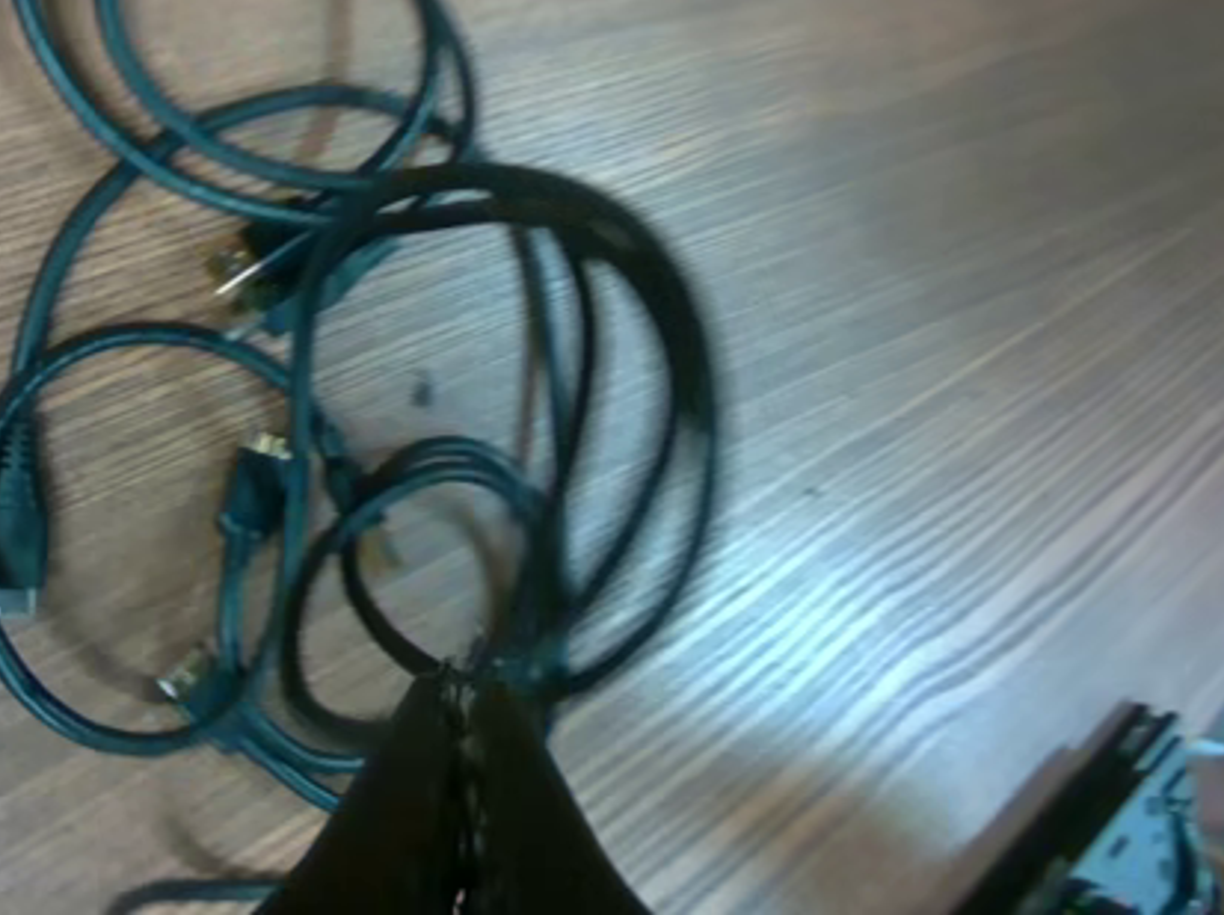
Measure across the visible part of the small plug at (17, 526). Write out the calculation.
Actual size ≈ 4.5 cm
Endpoints: (17, 419), (17, 614)
Size in the image = 614 − 419 = 195 px
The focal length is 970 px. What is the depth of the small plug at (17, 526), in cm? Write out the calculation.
Distance = focal length × actual size / size in the image = 970 × 4.5 / 195 = 22.4 cm
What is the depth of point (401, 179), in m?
0.269
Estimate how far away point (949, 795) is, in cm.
41.7
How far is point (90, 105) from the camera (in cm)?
22.6
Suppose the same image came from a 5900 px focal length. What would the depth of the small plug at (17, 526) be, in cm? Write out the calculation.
Distance = focal length × actual size / size in the image = 5900 × 4.5 / 195 = 136.2 cm
